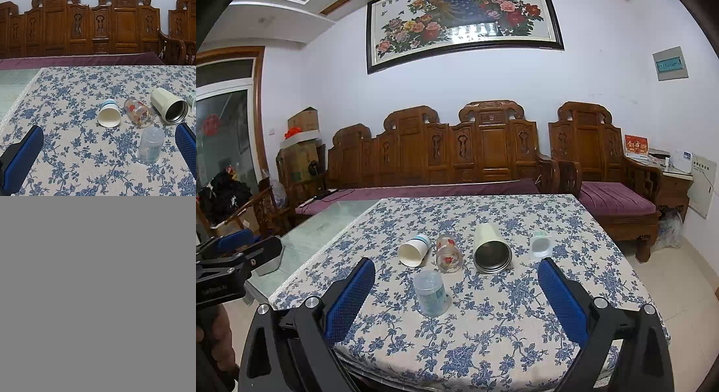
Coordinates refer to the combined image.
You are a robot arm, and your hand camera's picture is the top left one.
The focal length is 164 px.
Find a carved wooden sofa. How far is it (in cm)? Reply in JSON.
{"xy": [83, 31], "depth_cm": 154.9}
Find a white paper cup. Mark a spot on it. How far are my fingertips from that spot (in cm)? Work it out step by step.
Where the fingertips would meet: pixel (109, 122), depth ≈ 13.1 cm
White paper cup: pixel (109, 113), depth ≈ 48.7 cm
Forward = object depth - fingertip depth = 48.7 - 13.1 = 35.6 cm
Right of the fingertips ≈ -0.2 cm
Down from the fingertips ≈ 6.8 cm
Distance = sqrt(forward^2 + right^2 + down^2) = sqrt(35.6^2 + (-0.2)^2 + 6.8^2) = 36.2 cm
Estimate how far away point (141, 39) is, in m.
1.57
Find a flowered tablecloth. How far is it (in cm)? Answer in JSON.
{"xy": [83, 154], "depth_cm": 39.3}
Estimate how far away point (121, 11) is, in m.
1.52
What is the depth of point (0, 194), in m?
0.04
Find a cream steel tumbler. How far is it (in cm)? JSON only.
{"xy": [168, 106], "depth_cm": 46.5}
